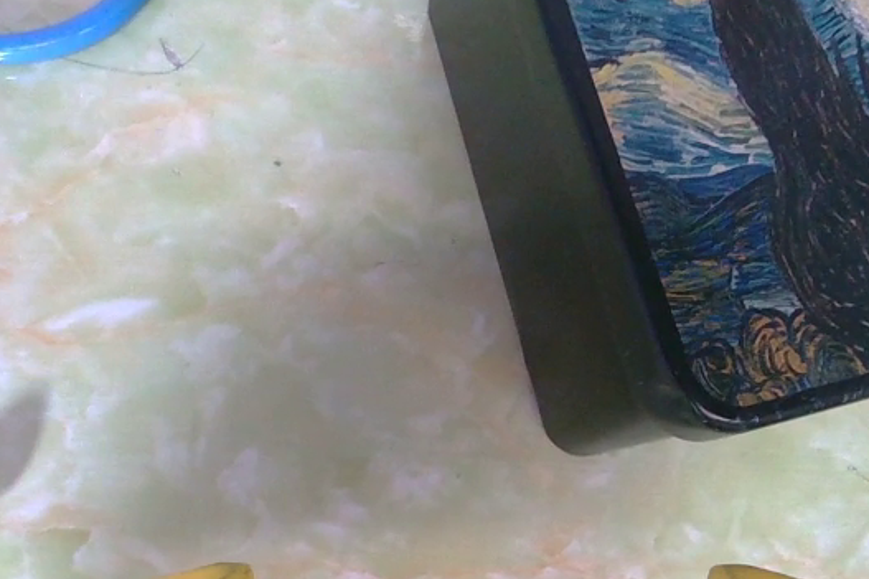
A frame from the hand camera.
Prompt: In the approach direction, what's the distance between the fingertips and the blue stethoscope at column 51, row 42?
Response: 0.147 metres

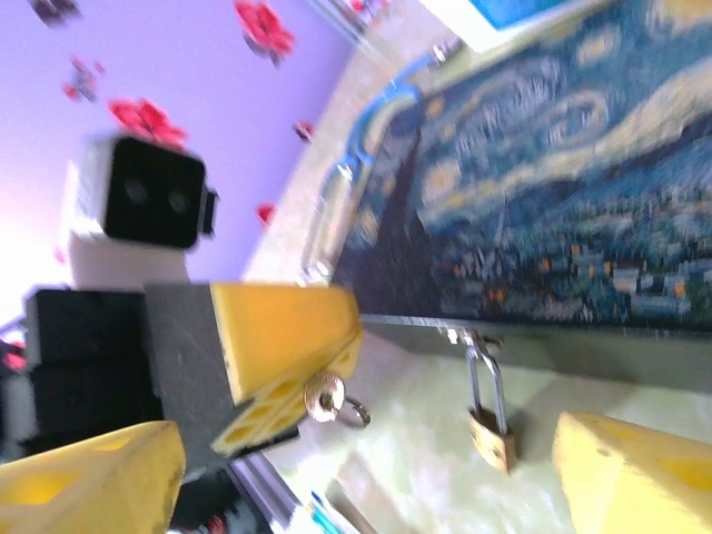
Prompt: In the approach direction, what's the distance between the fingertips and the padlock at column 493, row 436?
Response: 0.103 metres

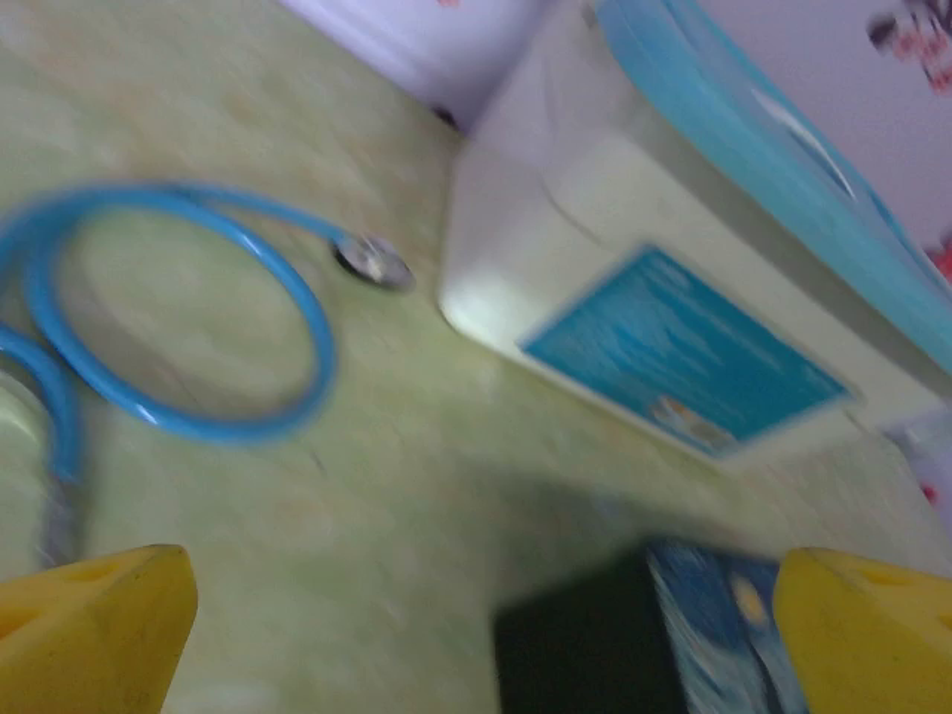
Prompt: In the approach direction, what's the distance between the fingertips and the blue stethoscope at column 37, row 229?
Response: 0.133 metres

